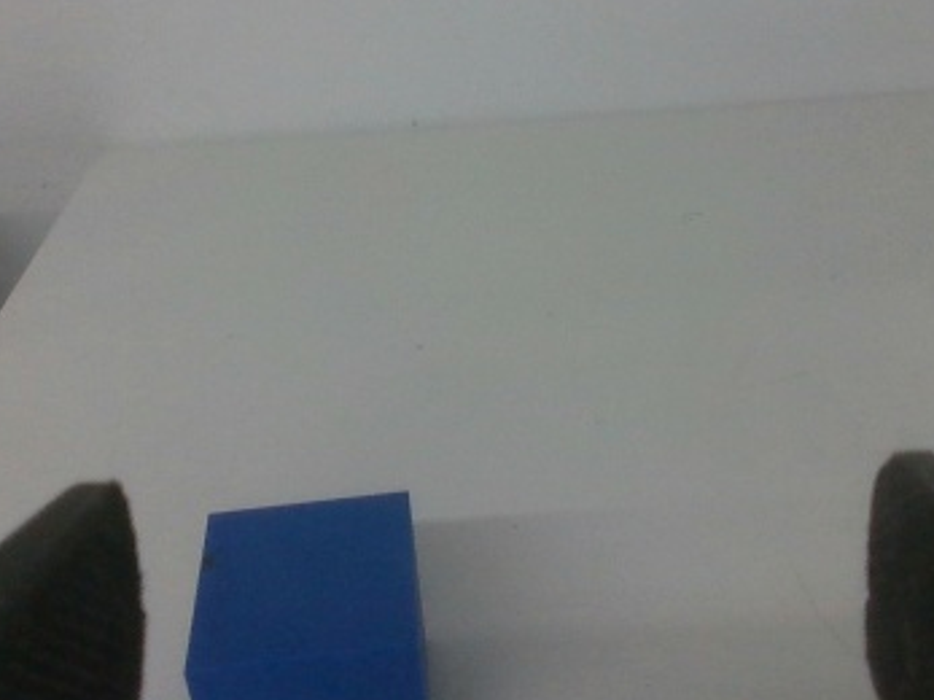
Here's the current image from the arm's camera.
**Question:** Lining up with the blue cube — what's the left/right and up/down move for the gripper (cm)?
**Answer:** left 4.1 cm, then down 10.6 cm

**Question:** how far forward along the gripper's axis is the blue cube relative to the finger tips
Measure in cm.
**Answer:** approximately 13.1 cm

